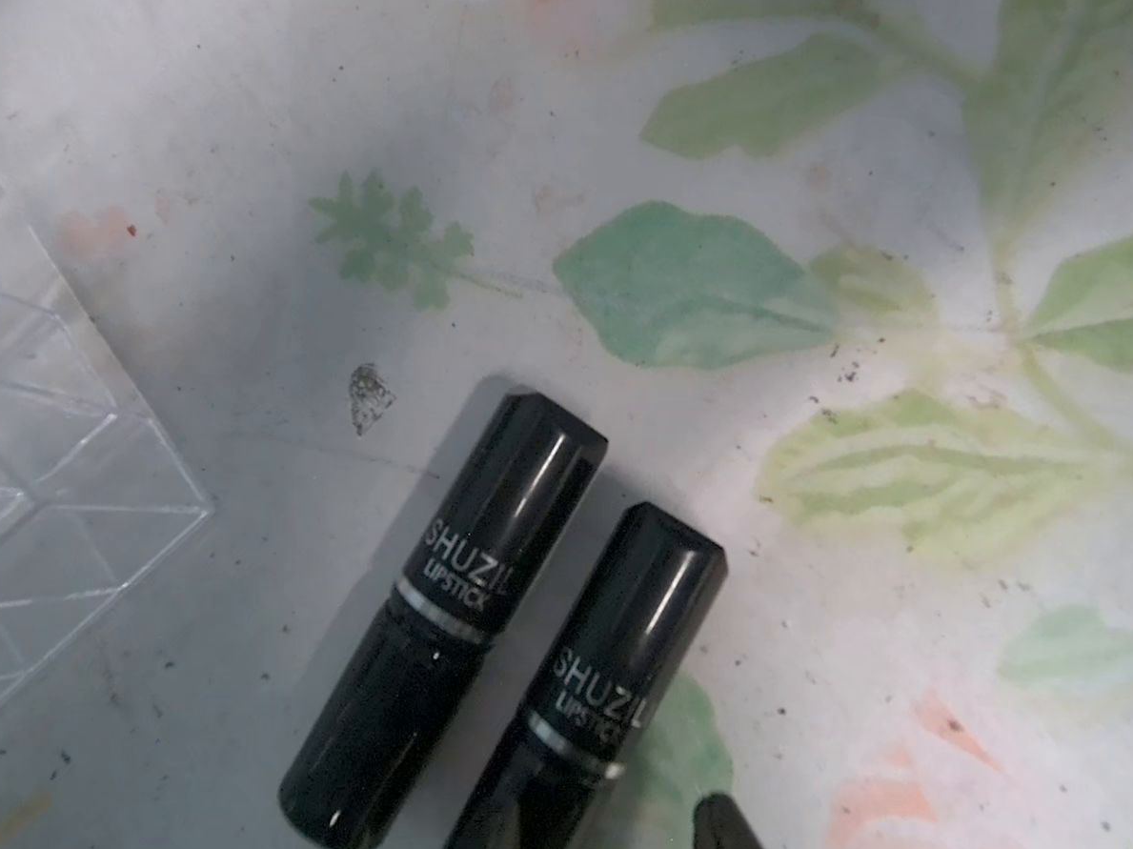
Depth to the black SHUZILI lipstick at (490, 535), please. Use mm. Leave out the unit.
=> 106
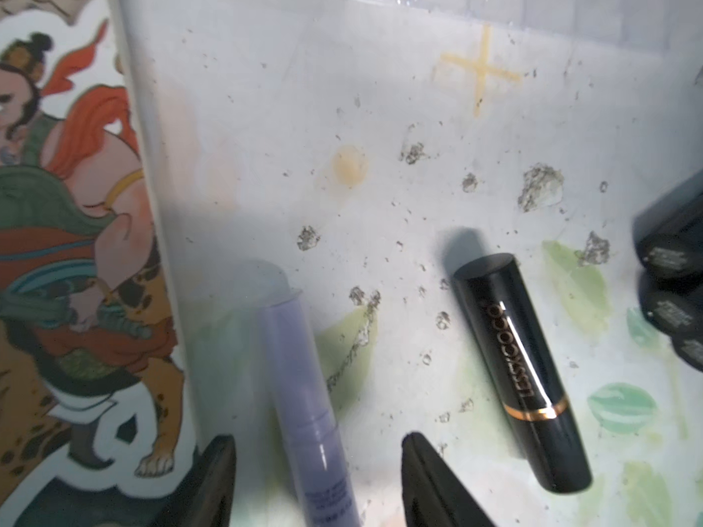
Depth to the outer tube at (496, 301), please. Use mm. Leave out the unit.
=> 110
